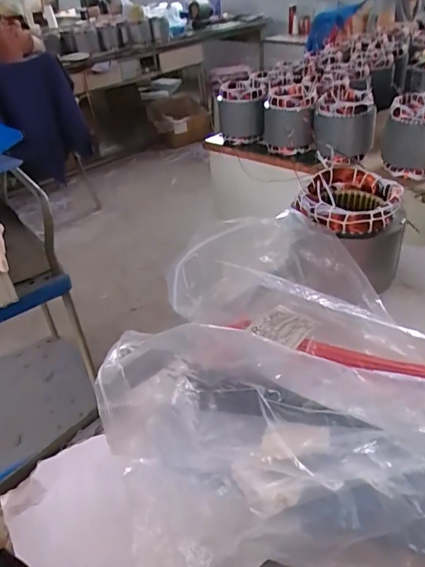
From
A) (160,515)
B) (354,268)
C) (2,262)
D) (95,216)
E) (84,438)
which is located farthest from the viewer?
(95,216)

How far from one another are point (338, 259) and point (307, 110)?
0.866 metres

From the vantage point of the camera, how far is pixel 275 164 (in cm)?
137.5

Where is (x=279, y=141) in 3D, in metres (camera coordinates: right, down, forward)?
(0.210, -0.445, 1.430)

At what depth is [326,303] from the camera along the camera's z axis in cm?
51.7

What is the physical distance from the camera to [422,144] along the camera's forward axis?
1.109 m

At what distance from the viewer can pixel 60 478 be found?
49.0cm

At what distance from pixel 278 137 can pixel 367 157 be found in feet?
0.924

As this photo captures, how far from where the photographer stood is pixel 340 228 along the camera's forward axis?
0.601 meters

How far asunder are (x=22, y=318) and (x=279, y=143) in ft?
3.627

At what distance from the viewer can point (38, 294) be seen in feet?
3.529

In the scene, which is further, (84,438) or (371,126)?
(371,126)

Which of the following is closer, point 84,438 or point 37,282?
point 84,438

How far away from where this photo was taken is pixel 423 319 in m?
0.646

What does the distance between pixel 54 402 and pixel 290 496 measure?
1.329 m

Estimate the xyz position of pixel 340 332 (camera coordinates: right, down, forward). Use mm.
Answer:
(151, 58, 538)

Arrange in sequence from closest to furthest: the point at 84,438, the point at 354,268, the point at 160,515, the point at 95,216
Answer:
1. the point at 160,515
2. the point at 84,438
3. the point at 354,268
4. the point at 95,216

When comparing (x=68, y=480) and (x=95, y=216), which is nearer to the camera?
(x=68, y=480)

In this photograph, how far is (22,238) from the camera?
1.255 m

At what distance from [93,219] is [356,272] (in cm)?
229.3

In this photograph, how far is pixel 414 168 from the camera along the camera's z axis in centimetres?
114.8

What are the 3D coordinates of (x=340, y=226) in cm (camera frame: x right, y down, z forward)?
(16.8, -7.5, 59.9)

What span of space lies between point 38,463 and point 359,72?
1.528 metres
